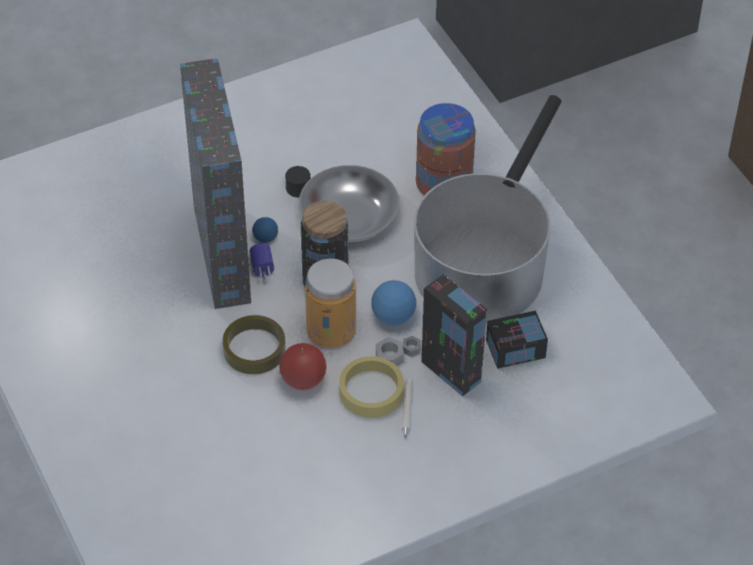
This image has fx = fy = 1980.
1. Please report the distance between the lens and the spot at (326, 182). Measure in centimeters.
307 centimeters
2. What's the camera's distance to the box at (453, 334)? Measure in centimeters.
275 centimeters
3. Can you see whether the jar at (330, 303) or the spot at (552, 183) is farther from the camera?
the spot at (552, 183)
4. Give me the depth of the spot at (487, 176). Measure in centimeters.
296 centimeters
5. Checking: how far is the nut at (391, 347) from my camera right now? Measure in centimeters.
288 centimeters
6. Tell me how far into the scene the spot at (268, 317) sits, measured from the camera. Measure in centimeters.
290 centimeters
